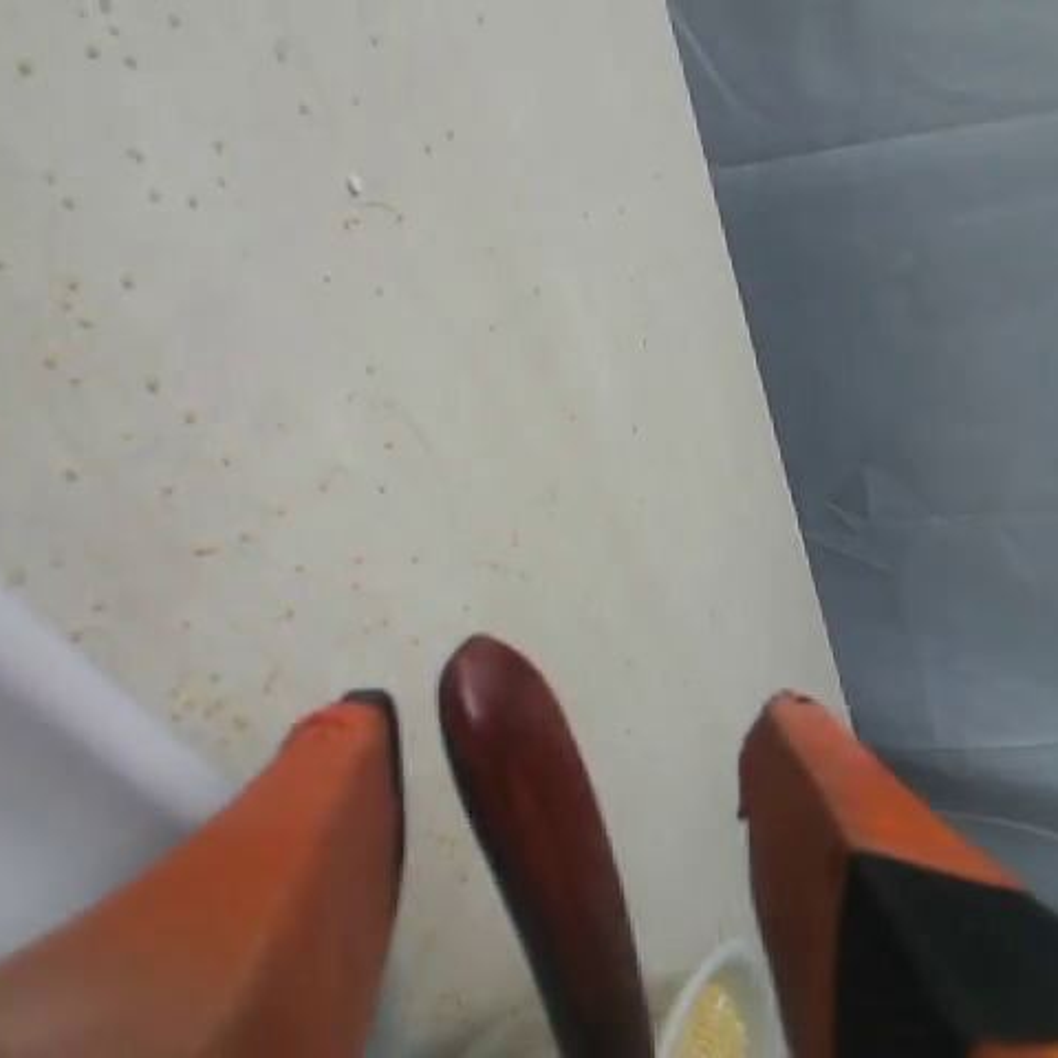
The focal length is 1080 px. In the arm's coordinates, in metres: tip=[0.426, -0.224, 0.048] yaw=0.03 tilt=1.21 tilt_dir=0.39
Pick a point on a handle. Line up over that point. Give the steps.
Handle: at (536, 818)
Going straight down, the gripper lands at: (167, 720)
Gap right in the image ≈ -0.018 m, ignoring height (the point only appears right of the landing spot because of the viewpoint)
Gap up in the image ≈ 0.001 m
Image right, in the arm's axes = (cos(yaw), sin(yaw)) = (cos(0.03), sin(0.03)) = (1.000, 0.030)
Image up, in the arm's axes = (-sin(yaw), cos(yaw)) = (-0.030, 1.000)
Move = gap right × image right + gap up × image up = -0.018 × (1.000, 0.030) + 0.001 × (-0.030, 1.000) = (-0.018, 0.000) m
New position = tip + move = (0.426, -0.224) + (-0.018, 0.000) = (0.408, -0.224) m
Distance to move = √((-0.018)² + 0.000²) = 0.018 m
Lined up already (within 0.02 m)? 0.018 < 0.02, so yes
